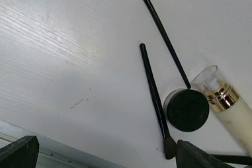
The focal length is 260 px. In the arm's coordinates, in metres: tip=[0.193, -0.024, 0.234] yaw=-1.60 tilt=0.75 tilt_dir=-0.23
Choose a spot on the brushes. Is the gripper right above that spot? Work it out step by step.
Brushes: pixel (161, 27)
Spot straight below the gripper: (83, 103)
Gap right in the picture ≈ 0.111 m
Gap up in the picture ≈ 0.107 m
Picture right, in the arm's axes = (cos(yaw), sin(yaw)) = (cos(-1.60), sin(-1.60)) = (-0.029, -1.000)
Picture up, in the arm's axes = (-sin(yaw), cos(yaw)) = (1.000, -0.029)
Move = gap right · picture right + gap up · picture up = 0.111 · (-0.029, -1.000) + 0.107 · (1.000, -0.029) = (0.104, -0.114) m
Goal = tip + move = (0.193, -0.024) + (0.104, -0.114) = (0.297, -0.138) m
Distance to move = √(0.104² + (-0.114)²) = 0.154 m
Lined up (within 0.02 m)? 0.154 ≥ 0.02, so no
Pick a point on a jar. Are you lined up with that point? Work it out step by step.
Jar: pixel (188, 111)
Spot straight below the gripper: (83, 103)
Gap right in the picture ≈ 0.146 m
Gap up in the picture ≈ -0.010 m
Picture right, in the arm's axes = (cos(yaw), sin(yaw)) = (cos(-1.60), sin(-1.60)) = (-0.029, -1.000)
Picture up, in the arm's axes = (-sin(yaw), cos(yaw)) = (1.000, -0.029)
Move = gap right · picture right + gap up · picture up = 0.146 · (-0.029, -1.000) + (-0.010) · (1.000, -0.029) = (-0.014, -0.146) m
Goal = tip + move = (0.193, -0.024) + (-0.014, -0.146) = (0.179, -0.170) m
Distance to move = √((-0.014)² + (-0.146)²) = 0.147 m
Lined up (within 0.02 m)? 0.147 ≥ 0.02, so no
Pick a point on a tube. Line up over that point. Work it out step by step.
Tube: pixel (241, 126)
Spot straight below the gripper: (83, 103)
Gap right in the picture ≈ 0.227 m
Gap up in the picture ≈ -0.032 m
Picture right, in the arm's axes = (cos(yaw), sin(yaw)) = (cos(-1.60), sin(-1.60)) = (-0.029, -1.000)
Picture up, in the arm's axes = (-sin(yaw), cos(yaw)) = (1.000, -0.029)
Move = gap right · picture right + gap up · picture up = 0.227 · (-0.029, -1.000) + (-0.032) · (1.000, -0.029) = (-0.039, -0.226) m
Goal = tip + move = (0.193, -0.024) + (-0.039, -0.226) = (0.154, -0.250) m
Distance to move = √((-0.039)² + (-0.226)²) = 0.229 m
Lined up before the move (within 0.02 m)? 0.229 ≥ 0.02, so no
